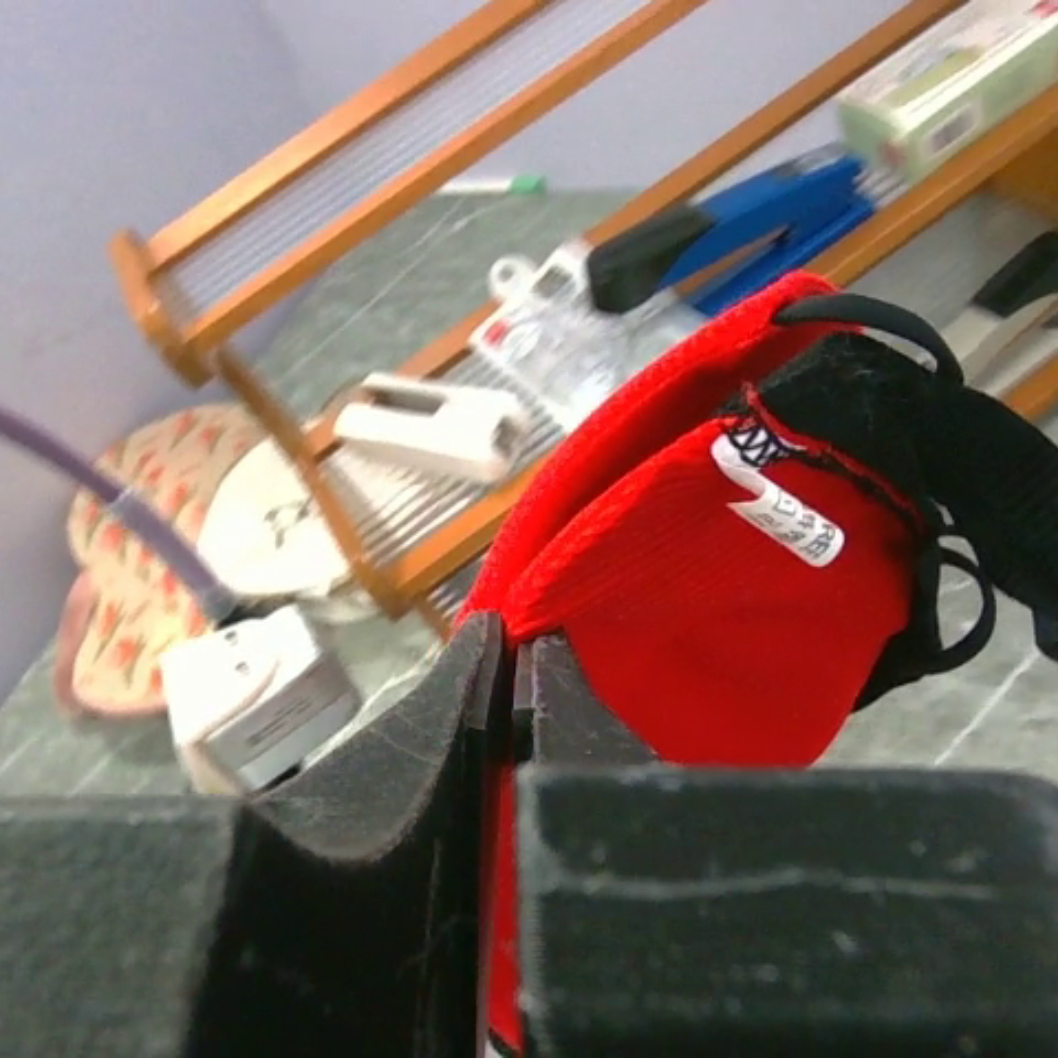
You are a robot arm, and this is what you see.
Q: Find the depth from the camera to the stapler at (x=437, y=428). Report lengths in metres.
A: 0.46 metres.
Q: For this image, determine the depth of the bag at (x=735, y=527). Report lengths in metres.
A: 0.15 metres, roughly.
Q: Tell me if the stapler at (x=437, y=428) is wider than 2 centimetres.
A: yep
